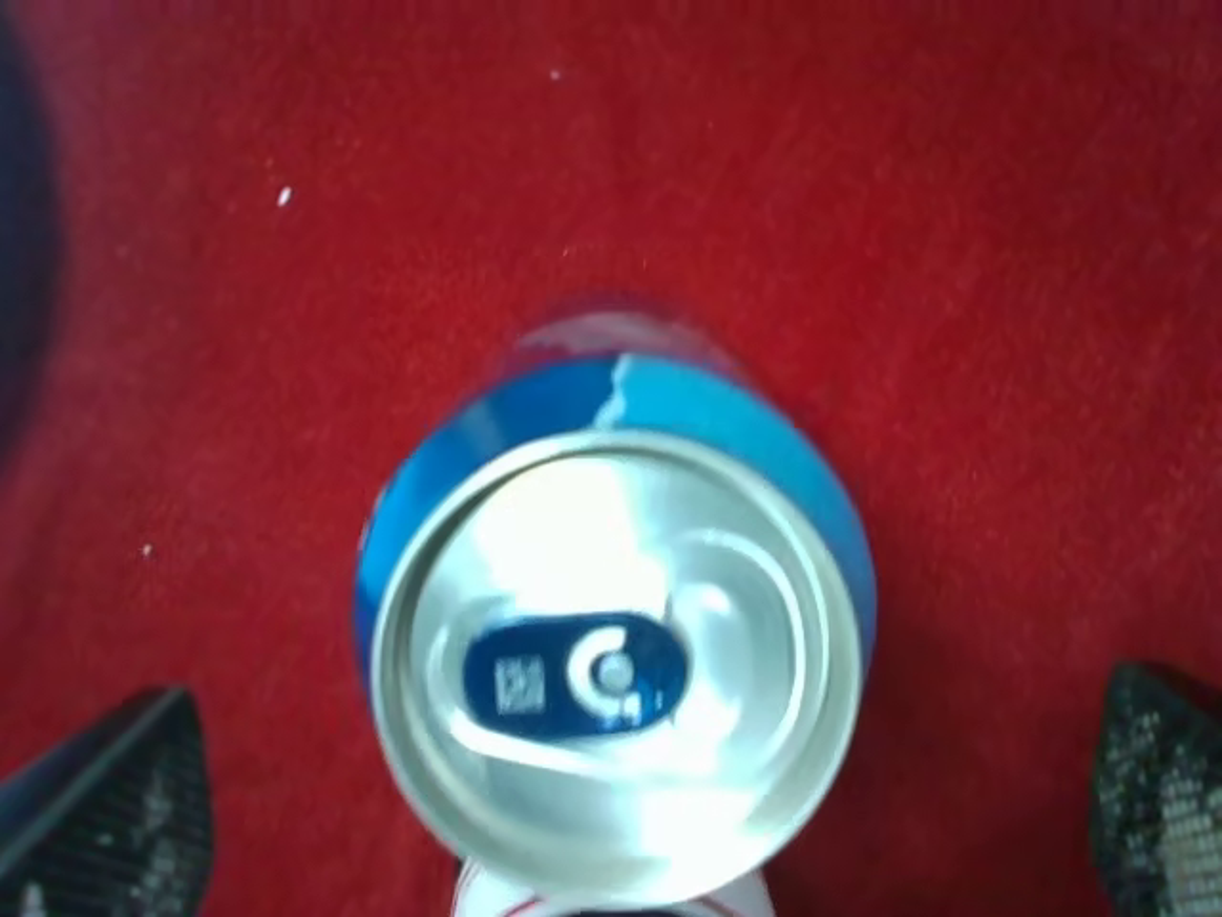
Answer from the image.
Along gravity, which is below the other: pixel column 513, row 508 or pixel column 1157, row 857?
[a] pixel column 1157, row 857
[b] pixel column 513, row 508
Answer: [b] pixel column 513, row 508
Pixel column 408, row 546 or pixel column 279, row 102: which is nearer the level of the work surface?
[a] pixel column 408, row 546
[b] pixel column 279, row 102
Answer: [b] pixel column 279, row 102
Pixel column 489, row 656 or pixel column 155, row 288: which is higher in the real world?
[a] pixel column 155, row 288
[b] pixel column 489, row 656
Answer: [b] pixel column 489, row 656
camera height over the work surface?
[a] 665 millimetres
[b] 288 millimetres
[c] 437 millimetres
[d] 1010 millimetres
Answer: [b] 288 millimetres
